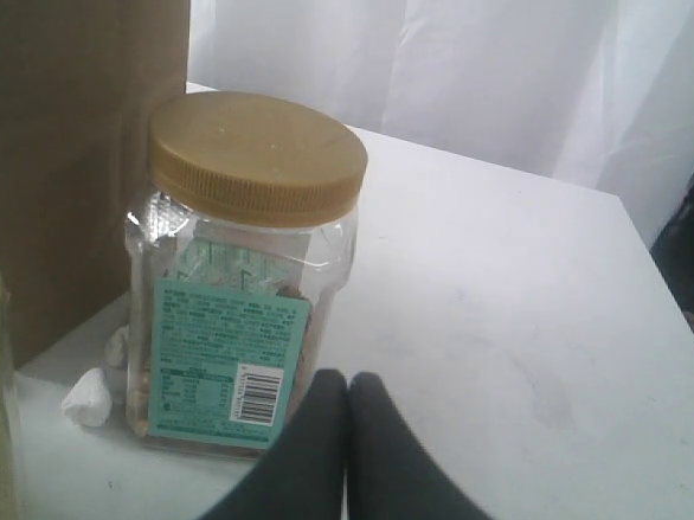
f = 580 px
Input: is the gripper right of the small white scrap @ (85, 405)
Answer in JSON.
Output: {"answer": true}
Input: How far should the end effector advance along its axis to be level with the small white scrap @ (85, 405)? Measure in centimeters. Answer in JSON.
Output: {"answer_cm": 14.7}
